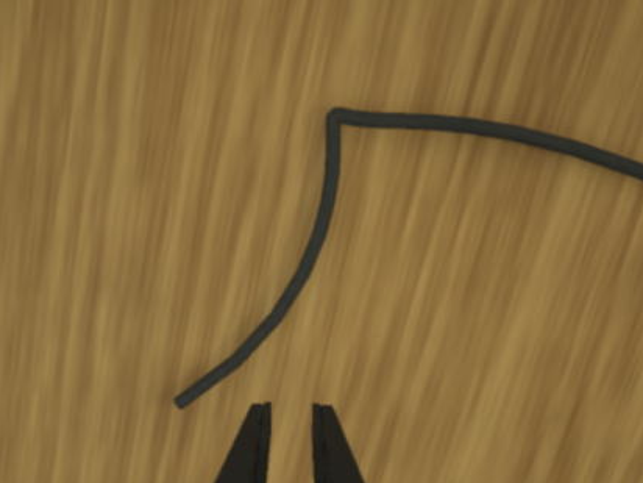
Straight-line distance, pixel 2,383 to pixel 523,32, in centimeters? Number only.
25.9
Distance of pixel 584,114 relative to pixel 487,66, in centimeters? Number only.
4.3
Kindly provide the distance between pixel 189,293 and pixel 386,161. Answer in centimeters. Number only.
9.7
